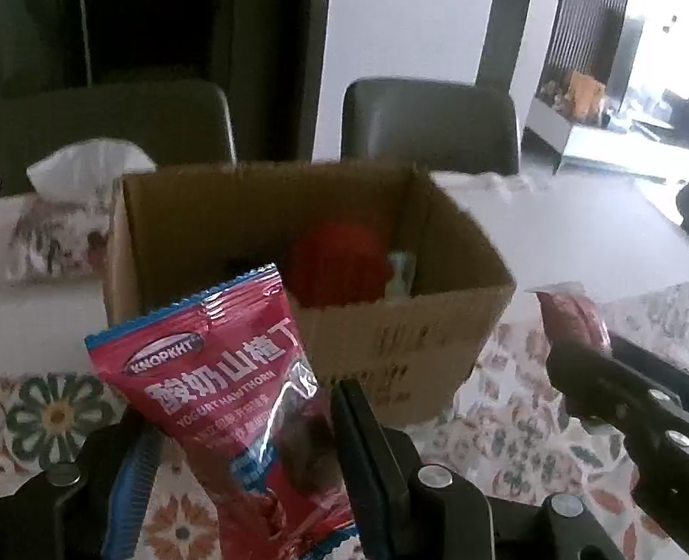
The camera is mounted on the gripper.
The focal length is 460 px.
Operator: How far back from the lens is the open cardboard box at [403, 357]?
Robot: Approx. 27.5 cm.
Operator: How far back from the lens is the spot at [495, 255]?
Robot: Approx. 28.9 cm.
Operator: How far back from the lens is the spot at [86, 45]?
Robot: Approx. 111.3 cm.
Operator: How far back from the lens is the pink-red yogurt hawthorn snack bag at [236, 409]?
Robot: Approx. 9.3 cm.
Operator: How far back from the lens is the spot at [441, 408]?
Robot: Approx. 35.4 cm.
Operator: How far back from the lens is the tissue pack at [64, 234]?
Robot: Approx. 37.8 cm.
